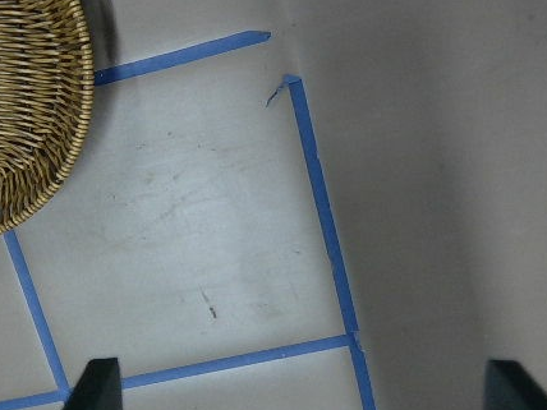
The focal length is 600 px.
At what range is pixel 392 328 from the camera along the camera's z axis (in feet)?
1.506

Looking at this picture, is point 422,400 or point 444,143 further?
point 422,400

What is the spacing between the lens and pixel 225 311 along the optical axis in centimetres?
45.9

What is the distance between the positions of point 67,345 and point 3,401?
0.080m

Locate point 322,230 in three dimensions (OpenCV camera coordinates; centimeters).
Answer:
(3.6, 1.9, 43.8)

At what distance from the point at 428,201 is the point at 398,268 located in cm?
5.5

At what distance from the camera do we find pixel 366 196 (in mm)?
430

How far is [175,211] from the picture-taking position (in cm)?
43.7

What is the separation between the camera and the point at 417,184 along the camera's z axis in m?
0.426

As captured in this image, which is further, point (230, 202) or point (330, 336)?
point (330, 336)

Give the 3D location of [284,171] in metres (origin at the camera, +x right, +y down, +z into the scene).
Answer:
(0.008, -0.024, 0.426)

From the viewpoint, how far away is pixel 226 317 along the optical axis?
46.0 centimetres

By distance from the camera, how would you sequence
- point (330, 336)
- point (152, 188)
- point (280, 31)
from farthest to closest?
point (330, 336) → point (152, 188) → point (280, 31)

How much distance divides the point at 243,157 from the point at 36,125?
5.81 inches

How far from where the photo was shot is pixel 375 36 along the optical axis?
0.397 metres

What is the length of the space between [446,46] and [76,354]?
14.22 inches

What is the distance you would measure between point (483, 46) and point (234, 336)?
0.905 ft

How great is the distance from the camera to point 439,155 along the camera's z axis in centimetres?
42.0

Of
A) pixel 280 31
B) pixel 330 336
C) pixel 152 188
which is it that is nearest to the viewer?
pixel 280 31

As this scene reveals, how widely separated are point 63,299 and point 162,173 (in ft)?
0.432

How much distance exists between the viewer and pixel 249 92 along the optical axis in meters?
0.409

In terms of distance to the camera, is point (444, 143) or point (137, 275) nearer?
point (444, 143)

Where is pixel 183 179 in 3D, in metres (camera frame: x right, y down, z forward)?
(-0.065, -0.019, 0.429)
